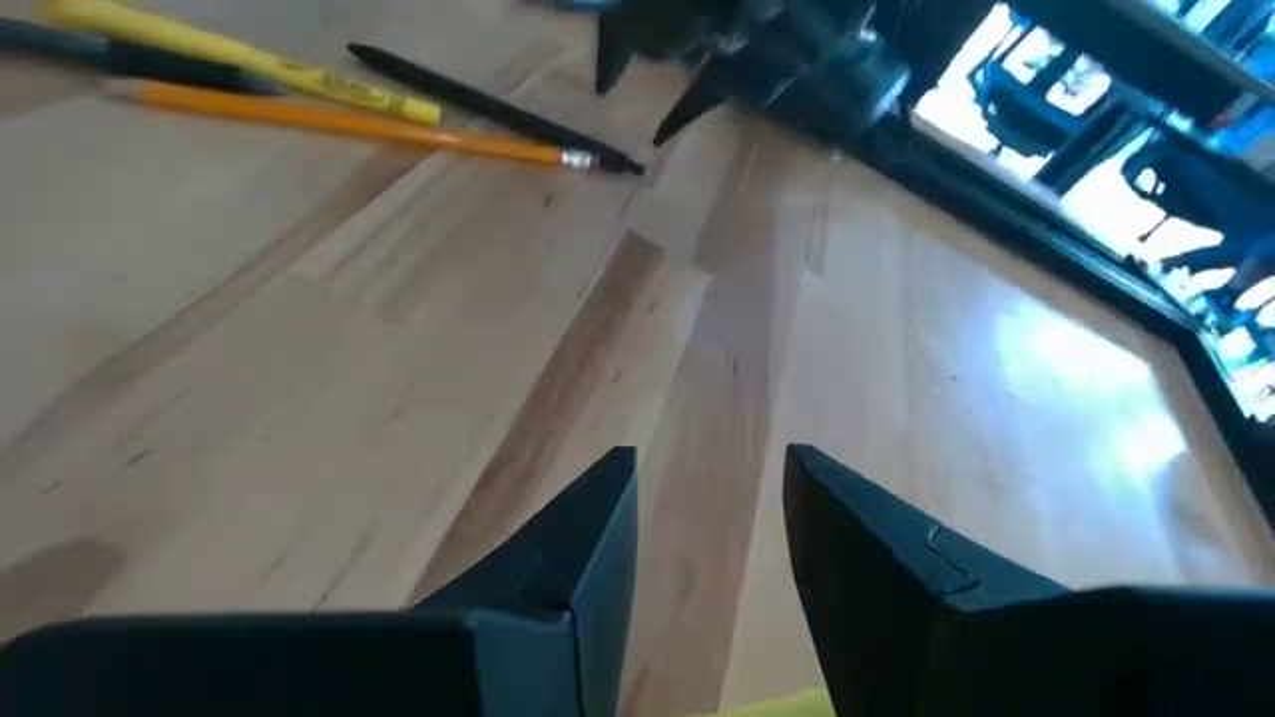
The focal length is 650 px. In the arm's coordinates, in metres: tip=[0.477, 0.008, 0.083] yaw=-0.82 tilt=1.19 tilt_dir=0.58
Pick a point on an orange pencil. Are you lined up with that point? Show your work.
Orange pencil: pixel (166, 96)
Going straight down, the gripper lands at: (555, 657)
Offset right in the image ≈ -0.168 m
Offset up in the image ≈ 0.164 m
Image right, in the arm's axes = (cos(yaw), sin(yaw)) = (cos(-0.82), sin(-0.82)) = (0.682, -0.731)
Image up, in the arm's axes = (-sin(yaw), cos(yaw)) = (0.731, 0.682)
Move = offset right × image right + offset up × image up = -0.168 × (0.682, -0.731) + 0.164 × (0.731, 0.682) = (0.005, 0.235) m
Goal = tip + move = (0.477, 0.008) + (0.005, 0.235) = (0.482, 0.243) m
Distance to move = √(0.005² + 0.235²) = 0.235 m
Lined up (within 0.02 m)? 0.235 ≥ 0.02, so no
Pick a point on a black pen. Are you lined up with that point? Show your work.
Black pen: pixel (419, 78)
Going straight down, the gripper lands at: (555, 657)
Offset right in the image ≈ -0.100 m
Offset up in the image ≈ 0.241 m
Image right, in the arm's axes = (cos(yaw), sin(yaw)) = (cos(-0.82), sin(-0.82)) = (0.682, -0.731)
Image up, in the arm's axes = (-sin(yaw), cos(yaw)) = (0.731, 0.682)
Move = offset right × image right + offset up × image up = -0.100 × (0.682, -0.731) + 0.241 × (0.731, 0.682) = (0.108, 0.237) m
Goal = tip + move = (0.477, 0.008) + (0.108, 0.237) = (0.585, 0.245) m
Distance to move = √(0.108² + 0.237²) = 0.260 m
Lined up (within 0.02 m)? 0.260 ≥ 0.02, so no
